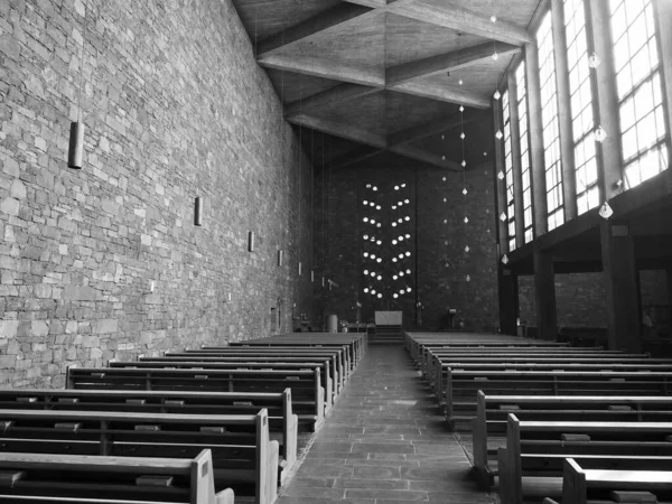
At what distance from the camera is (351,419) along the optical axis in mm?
5273

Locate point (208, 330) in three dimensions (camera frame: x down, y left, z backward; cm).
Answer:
(143, 230, -937)

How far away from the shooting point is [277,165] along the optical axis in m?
15.5

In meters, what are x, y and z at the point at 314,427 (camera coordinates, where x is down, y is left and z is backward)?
(1.56, 0.19, -4.61)

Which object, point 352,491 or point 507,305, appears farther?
point 507,305

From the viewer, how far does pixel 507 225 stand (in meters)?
16.0

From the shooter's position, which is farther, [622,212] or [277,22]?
[277,22]

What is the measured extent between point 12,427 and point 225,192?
8188mm

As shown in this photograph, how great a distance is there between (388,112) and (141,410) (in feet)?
51.0

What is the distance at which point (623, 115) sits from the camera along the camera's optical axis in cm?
860

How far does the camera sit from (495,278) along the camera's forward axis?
2128 centimetres

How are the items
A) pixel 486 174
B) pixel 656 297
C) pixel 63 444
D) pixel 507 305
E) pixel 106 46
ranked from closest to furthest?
pixel 63 444 → pixel 106 46 → pixel 507 305 → pixel 656 297 → pixel 486 174

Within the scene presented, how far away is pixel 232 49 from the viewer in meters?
11.1

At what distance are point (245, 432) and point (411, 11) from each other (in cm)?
1041

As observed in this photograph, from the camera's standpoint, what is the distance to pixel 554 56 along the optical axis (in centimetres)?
1105

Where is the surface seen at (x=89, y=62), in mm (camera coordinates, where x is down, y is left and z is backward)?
(-2109, 2744, -5754)

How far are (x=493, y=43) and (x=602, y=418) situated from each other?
11.9 meters

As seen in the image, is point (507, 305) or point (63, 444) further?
point (507, 305)

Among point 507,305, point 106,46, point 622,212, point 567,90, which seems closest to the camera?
point 106,46

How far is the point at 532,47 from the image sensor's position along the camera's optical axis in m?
12.7

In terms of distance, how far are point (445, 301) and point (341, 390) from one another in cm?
1484

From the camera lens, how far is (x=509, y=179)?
51.3 ft

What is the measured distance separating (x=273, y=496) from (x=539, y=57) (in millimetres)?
12476
